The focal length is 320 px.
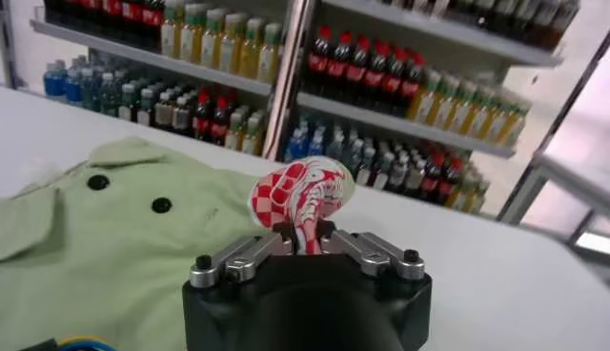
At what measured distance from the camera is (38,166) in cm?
30.0

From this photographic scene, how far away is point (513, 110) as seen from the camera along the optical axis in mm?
1182

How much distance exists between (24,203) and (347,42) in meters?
1.086

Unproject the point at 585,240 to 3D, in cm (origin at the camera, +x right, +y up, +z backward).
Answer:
(182.0, -40.4, -205.8)

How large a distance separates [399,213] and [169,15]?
1.120 m

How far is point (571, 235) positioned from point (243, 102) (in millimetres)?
2244

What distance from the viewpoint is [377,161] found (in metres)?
1.278

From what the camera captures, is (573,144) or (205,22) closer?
(205,22)

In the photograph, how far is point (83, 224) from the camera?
24.7cm

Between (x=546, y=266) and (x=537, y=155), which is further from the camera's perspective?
(x=537, y=155)

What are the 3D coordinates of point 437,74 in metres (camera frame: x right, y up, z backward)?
(0.477, 0.384, -1.160)

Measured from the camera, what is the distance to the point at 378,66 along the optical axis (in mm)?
1149

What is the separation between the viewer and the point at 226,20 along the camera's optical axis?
1.119m

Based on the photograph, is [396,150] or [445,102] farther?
[396,150]

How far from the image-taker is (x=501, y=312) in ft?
0.953

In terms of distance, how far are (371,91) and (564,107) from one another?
2.151 ft

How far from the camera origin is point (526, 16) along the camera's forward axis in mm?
1082
